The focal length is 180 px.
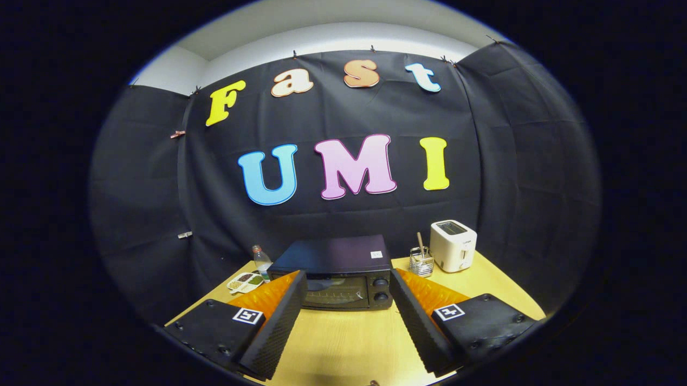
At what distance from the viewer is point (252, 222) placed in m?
0.91

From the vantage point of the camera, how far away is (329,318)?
376 mm

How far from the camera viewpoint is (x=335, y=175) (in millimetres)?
873

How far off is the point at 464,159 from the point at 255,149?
1.19 metres

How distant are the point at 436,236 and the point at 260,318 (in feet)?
2.34

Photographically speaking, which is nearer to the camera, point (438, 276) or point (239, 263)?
point (438, 276)

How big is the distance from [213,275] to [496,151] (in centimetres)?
212.4

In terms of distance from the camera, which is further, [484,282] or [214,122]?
[214,122]

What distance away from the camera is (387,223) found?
87.6 centimetres

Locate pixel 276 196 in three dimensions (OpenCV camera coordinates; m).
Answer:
(-0.351, 0.017, 0.887)

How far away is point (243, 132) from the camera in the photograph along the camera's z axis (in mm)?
876

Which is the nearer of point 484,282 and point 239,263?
point 484,282

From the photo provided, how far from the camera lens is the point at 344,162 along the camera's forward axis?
86.9 centimetres

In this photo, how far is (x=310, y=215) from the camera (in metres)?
0.89

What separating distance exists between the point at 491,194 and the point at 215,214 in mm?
1692

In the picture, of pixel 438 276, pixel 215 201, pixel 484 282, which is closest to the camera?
pixel 484 282

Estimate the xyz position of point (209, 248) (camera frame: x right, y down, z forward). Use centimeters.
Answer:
(-91.3, 41.2, 89.1)

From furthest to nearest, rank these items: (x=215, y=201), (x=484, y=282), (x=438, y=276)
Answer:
(x=215, y=201), (x=438, y=276), (x=484, y=282)

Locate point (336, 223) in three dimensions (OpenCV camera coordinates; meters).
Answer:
(-0.035, 0.179, 0.886)

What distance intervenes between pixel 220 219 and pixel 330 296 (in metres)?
0.87

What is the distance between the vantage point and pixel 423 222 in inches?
34.33

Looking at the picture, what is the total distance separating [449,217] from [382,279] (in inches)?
27.84

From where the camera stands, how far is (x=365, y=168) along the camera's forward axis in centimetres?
86.8
